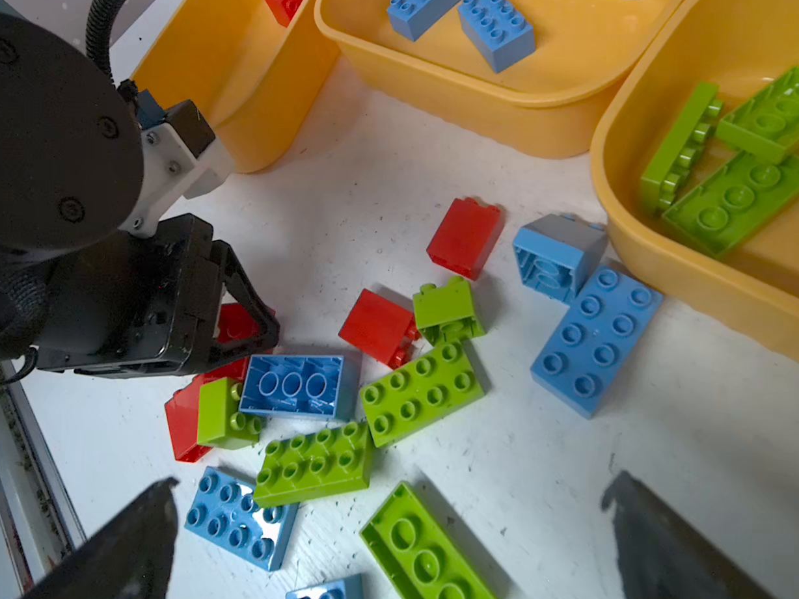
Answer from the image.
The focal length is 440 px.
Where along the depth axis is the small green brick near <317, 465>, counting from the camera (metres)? roughly 0.228 metres
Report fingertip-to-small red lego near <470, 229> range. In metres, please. roughly 0.185 metres
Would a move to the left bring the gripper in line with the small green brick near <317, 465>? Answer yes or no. yes
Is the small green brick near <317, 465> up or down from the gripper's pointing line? down
